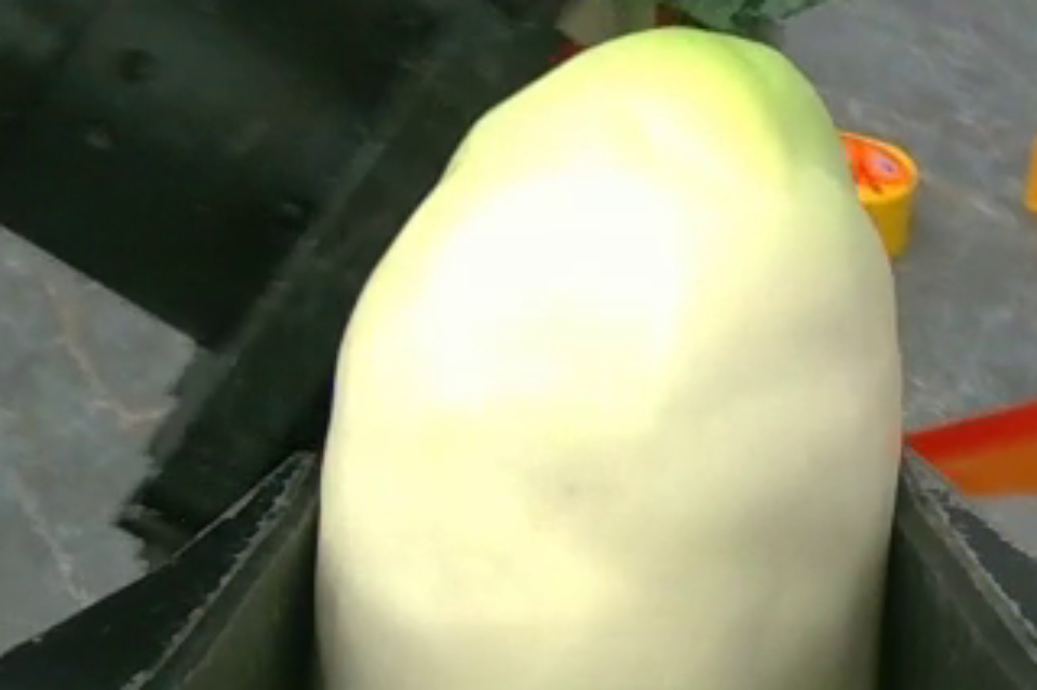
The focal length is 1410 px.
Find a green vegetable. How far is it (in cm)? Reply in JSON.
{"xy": [610, 461], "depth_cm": 10.7}
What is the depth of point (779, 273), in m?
0.113
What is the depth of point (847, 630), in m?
0.117
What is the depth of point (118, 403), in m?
0.498
